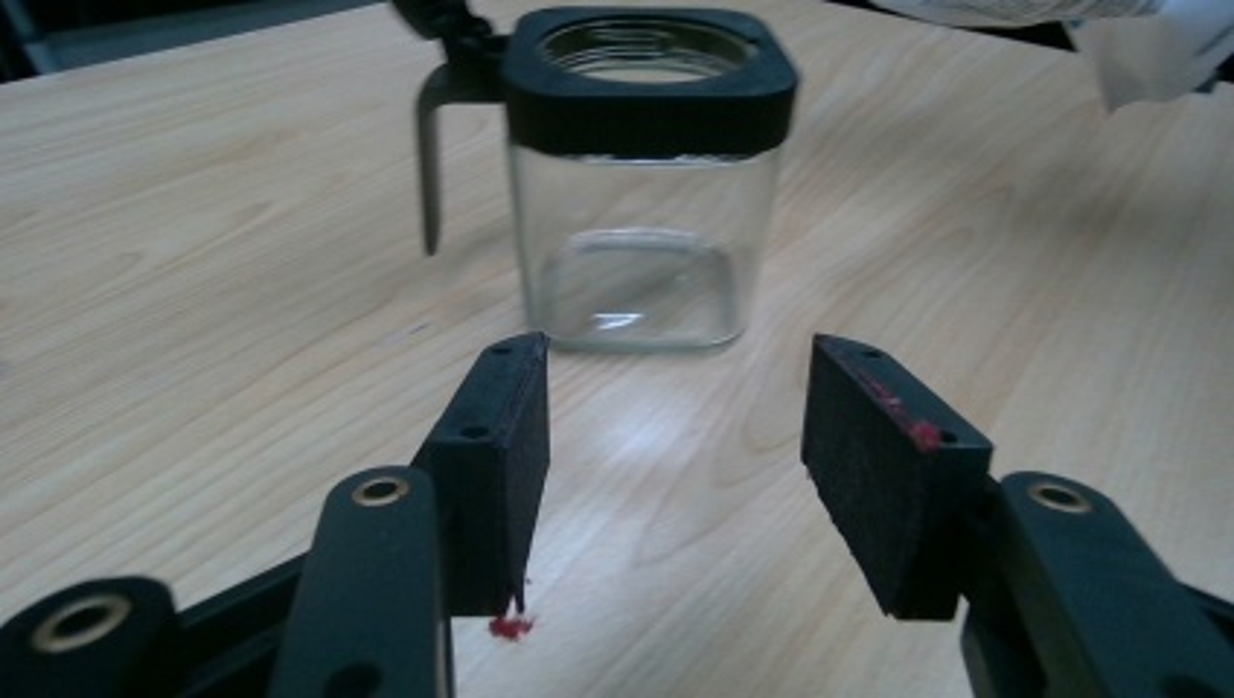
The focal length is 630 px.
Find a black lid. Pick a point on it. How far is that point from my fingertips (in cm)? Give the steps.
Where the fingertips would meet: at (671, 391), depth ~ 11.4 cm
Black lid: at (717, 111), depth ~ 14.4 cm
Forward = object depth - fingertip depth = 14.4 - 11.4 = 3.0 cm
Right of the fingertips ~ 1.3 cm
Down from the fingertips ~ -6.2 cm
Total distance = sqrt(forward**2 + right**2 + down**2) = sqrt(3.0**2 + 1.3**2 + (-6.2)**2) = 7.0 cm
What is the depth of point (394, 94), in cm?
35.3
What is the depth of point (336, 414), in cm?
17.9
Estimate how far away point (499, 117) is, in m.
0.333
